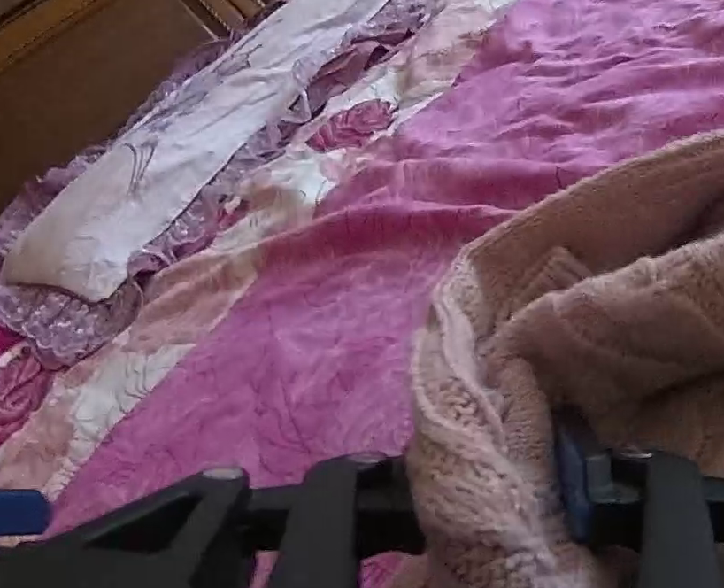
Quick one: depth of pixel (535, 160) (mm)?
It's 374mm away.

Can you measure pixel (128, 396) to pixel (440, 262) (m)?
Just about 0.226m.

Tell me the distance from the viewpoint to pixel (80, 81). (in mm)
It's 971mm away.

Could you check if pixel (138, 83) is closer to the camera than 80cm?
no

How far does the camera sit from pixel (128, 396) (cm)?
Looks like 41.6cm.

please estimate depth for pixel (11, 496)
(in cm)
Depth: 22.9cm.

